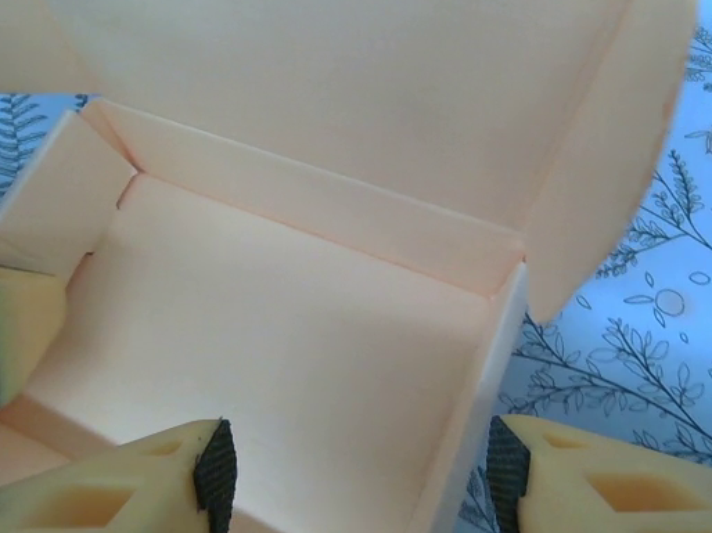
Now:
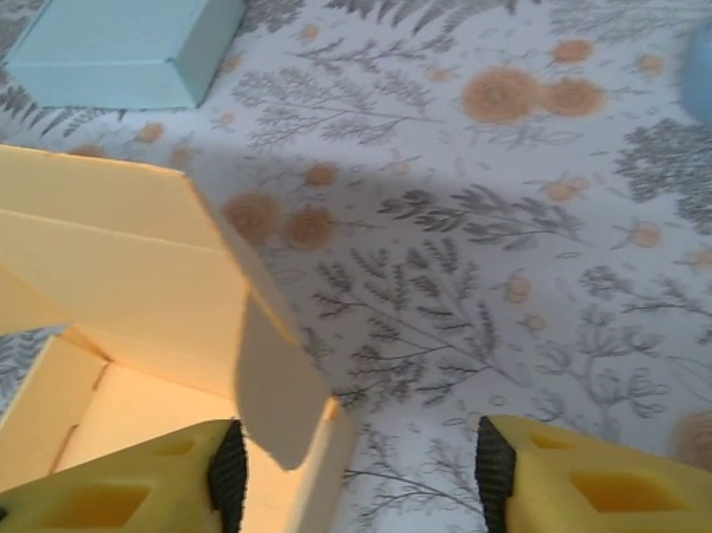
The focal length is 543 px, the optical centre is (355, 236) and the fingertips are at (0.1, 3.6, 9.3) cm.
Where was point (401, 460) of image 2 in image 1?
[566, 342]
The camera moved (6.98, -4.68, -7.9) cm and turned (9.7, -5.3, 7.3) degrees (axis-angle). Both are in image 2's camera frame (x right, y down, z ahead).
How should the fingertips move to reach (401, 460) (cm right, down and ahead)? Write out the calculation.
In image 1: (566, 342)
Lens distortion: small
With the camera's turn undone = (566, 342) rotated by (-9.7, 5.3, -7.3) degrees = (657, 414)
Parallax in x = 657 - 401 = 256 px
Pixels from centre = 657 - 355 = 302 px
Depth = (focal length · move right - pixels from centre · move ahead) / parallax = (543 · 6.98 - 302 · (-7.9)) / 256 = (3790.14 - (-2385.8)) / 256 = 6175.94 / 256 = 24.1 cm
Right of the camera = (x - centre x) · depth / focal length = (401 - 355) · 24.1 / 543 = 2.0 cm
Down from the camera = (y - centre y) · depth / focal length = (460 - 236) · 24.1 / 543 = 9.9 cm
From the fingertips = (right, down, depth) - fingertips = (2.0, 9.9, 24.1) - (0.1, 3.6, 9.3) = (1.9, 6.3, 14.8) cm
Between the fingers? no
